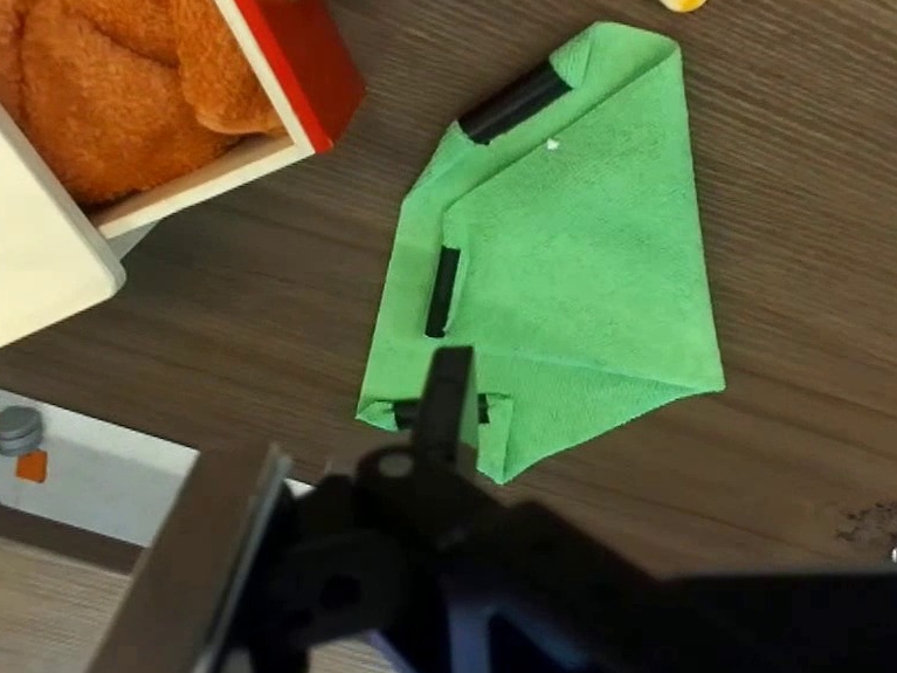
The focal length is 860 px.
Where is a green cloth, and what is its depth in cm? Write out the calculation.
Location: (564, 203)
Opposite edges: (387, 274), (699, 233)
Size in the image = √((699 − 387)² + (274 − 233)²) = 315 px
True size ≈ 15.8 cm
Depth = focal length × true size / size in the image = 860 × 15.8 / 315 = 43.1 cm
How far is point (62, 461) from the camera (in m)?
1.52
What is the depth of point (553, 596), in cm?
8.4
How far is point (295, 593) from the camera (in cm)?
10.9
